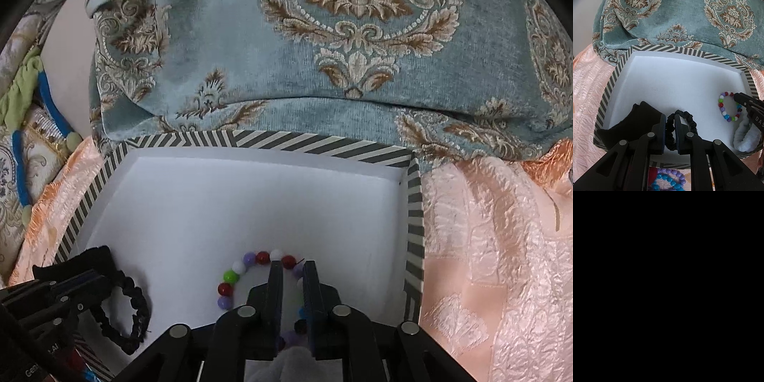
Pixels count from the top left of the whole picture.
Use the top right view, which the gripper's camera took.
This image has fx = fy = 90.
- closest to lens, the black scrunchie at (689, 119) or the teal patterned cushion at (685, 22): the black scrunchie
- distance camera to the point at (684, 106): 16 cm
- the point at (681, 127) → the point at (697, 39) length: 25 cm
